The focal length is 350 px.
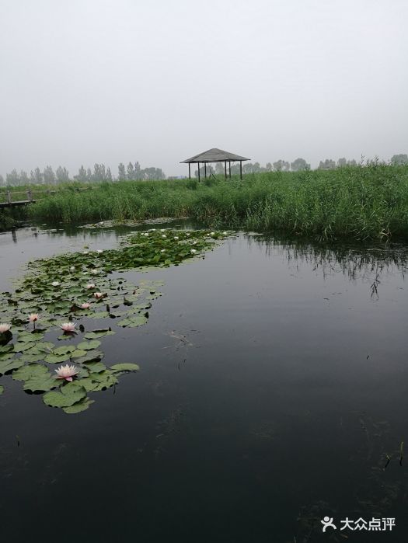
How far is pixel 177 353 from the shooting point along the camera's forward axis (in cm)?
343

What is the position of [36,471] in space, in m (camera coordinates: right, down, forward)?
(-0.99, 1.18, 2.07)

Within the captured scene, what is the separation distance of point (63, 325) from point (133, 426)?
5.60ft

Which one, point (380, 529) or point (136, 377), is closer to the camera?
point (380, 529)

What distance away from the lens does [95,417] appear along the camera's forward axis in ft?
8.23

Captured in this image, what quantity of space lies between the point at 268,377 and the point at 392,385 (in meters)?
0.95

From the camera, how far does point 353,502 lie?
1.79 metres

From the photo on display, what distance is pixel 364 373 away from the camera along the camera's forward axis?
9.64 feet

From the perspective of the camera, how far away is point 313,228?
9220mm

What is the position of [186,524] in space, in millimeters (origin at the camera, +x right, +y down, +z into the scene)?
(-88, 1242, 1721)

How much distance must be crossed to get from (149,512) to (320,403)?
1385mm

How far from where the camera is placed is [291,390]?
2730 mm

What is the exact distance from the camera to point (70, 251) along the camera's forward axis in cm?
904

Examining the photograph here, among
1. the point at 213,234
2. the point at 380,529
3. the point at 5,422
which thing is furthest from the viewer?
the point at 213,234

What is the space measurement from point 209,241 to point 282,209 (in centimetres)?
255

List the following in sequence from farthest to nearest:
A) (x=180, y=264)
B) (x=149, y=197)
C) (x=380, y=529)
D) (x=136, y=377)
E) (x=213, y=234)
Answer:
(x=149, y=197)
(x=213, y=234)
(x=180, y=264)
(x=136, y=377)
(x=380, y=529)

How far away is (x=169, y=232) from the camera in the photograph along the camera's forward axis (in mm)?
10579

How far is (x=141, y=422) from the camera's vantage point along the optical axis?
8.00ft

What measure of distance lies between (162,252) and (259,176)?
13.4 metres

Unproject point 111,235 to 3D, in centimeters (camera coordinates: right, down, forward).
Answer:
(-305, -118, 1157)

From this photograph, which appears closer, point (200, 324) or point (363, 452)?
point (363, 452)

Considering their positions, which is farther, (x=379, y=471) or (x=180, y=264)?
(x=180, y=264)

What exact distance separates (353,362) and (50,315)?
3513 mm
